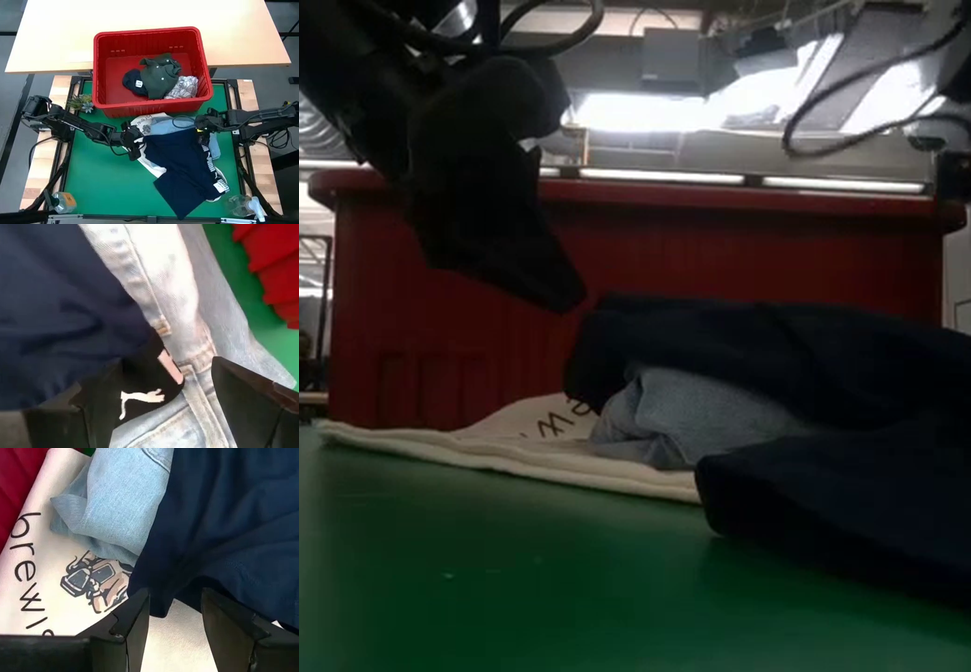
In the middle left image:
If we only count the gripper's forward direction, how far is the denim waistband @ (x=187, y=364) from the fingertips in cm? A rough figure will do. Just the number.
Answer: 3
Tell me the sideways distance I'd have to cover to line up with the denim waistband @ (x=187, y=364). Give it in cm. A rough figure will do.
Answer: 2 to the right
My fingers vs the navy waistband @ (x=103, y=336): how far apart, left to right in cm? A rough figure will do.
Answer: 4 to the left
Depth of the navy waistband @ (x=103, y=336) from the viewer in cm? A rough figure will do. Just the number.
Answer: 12
